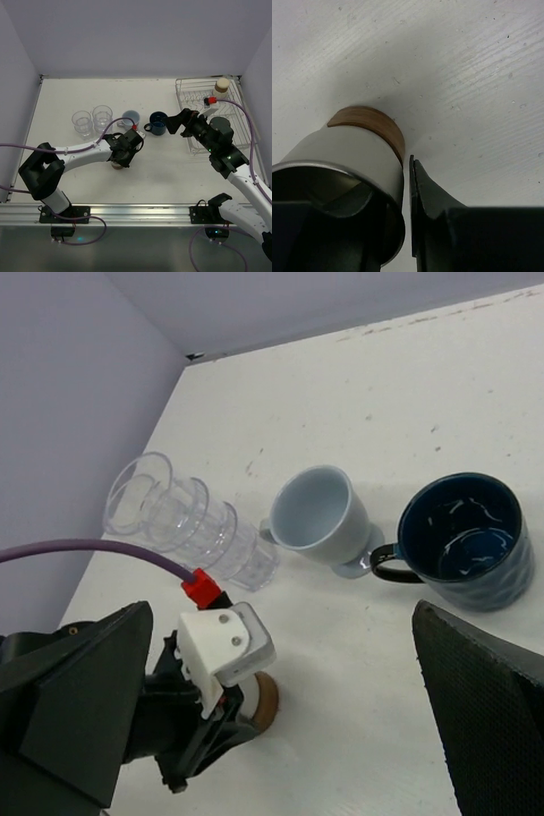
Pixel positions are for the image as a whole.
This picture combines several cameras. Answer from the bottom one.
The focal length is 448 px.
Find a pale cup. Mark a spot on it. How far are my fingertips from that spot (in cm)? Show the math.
Where the fingertips would meet: at (279, 605), depth ≈ 14.9 cm
Pale cup: at (319, 515), depth ≈ 45.1 cm
Ahead = object depth - fingertip depth = 45.1 - 14.9 = 30.2 cm
Right of the fingertips ≈ 3.9 cm
Down from the fingertips ≈ -5.4 cm
Distance = √(ahead² + right² + down²) = √(30.2² + 3.9² + (-5.4)²) = 30.9 cm
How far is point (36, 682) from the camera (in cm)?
8.0
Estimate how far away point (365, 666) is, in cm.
40.9
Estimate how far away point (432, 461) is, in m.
0.458
